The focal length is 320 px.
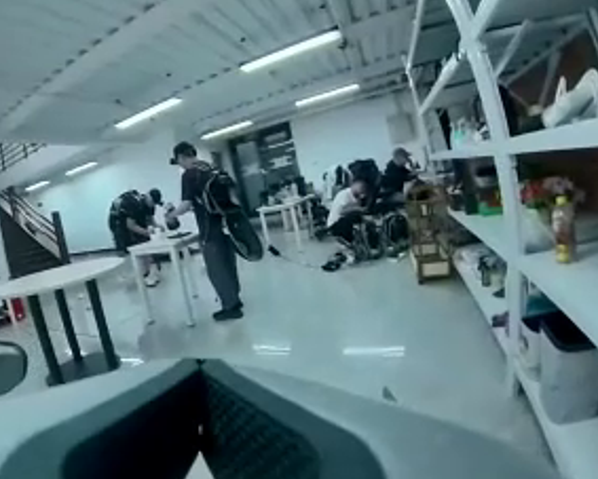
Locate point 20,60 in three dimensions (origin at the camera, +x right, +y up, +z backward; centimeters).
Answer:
(-266.4, 179.5, -205.0)

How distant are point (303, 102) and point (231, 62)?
1.344 metres

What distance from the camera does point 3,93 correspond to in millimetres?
2417

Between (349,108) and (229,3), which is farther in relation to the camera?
(349,108)

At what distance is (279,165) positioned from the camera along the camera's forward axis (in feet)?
16.385

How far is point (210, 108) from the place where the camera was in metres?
4.443

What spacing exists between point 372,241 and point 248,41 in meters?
2.832

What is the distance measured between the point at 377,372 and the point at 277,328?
907mm

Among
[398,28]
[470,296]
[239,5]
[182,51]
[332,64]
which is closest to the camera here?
[470,296]

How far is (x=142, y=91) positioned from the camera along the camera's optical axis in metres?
3.930

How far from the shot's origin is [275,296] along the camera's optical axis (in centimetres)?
310.2

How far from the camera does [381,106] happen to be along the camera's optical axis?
516.6 cm

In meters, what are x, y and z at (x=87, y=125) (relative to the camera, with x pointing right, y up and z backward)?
(-3.023, 1.673, -3.767)

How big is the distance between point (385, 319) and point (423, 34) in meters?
1.948

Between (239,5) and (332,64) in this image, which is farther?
(332,64)

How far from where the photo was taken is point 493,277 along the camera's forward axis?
1.978 meters

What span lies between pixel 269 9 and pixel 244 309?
9.995ft

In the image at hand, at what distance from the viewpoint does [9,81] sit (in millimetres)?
2289

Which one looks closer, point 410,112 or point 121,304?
point 121,304

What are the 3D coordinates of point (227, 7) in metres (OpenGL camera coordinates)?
(-0.587, 2.287, -2.617)

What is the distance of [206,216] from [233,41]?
241.0 centimetres

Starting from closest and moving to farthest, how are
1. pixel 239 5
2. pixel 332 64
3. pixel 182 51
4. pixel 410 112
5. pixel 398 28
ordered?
pixel 239 5, pixel 182 51, pixel 398 28, pixel 332 64, pixel 410 112

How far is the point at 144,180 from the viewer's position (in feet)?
13.356
